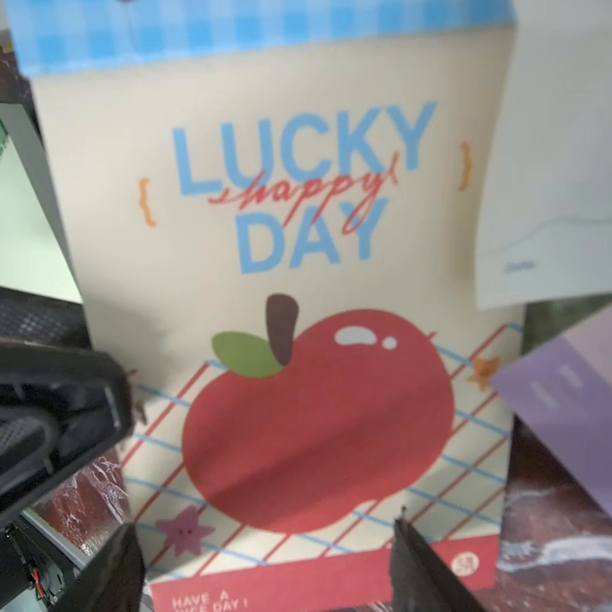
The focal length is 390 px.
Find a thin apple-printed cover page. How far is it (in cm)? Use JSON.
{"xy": [269, 204], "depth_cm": 7.1}
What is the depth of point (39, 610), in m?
0.439
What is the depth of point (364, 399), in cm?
8.6
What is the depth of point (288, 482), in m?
0.091
